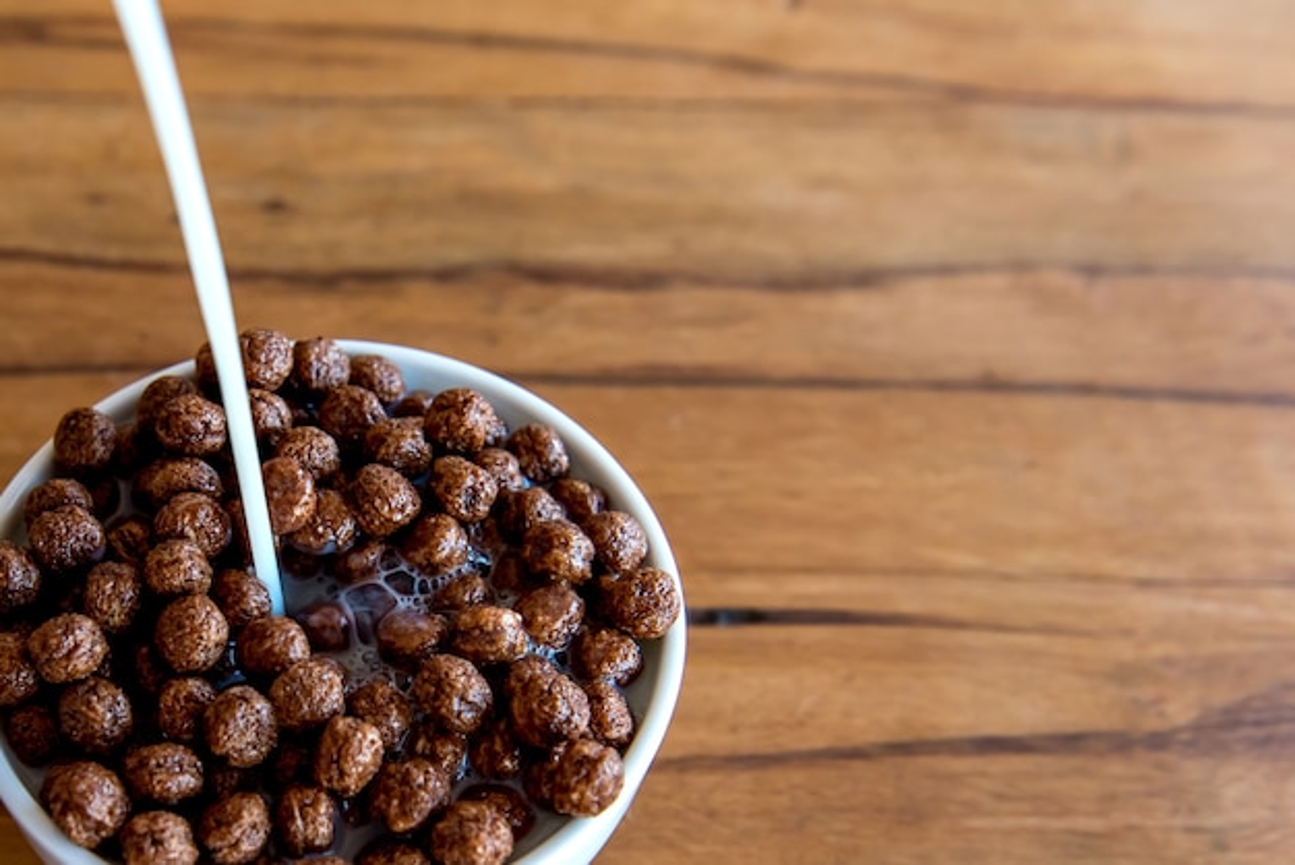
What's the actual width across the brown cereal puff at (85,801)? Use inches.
0.5
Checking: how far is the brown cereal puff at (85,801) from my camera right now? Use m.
0.336
